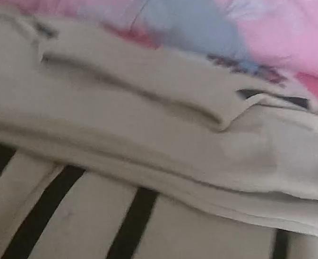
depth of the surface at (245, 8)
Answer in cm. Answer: 48.8 centimetres
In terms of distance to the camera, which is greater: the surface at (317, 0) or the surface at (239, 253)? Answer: The surface at (317, 0)
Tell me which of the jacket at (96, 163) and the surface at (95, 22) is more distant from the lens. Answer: The surface at (95, 22)
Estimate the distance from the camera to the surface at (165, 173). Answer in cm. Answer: 25.5 centimetres
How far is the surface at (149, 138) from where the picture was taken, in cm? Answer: 28.0 centimetres
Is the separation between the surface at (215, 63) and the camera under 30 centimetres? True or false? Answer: False
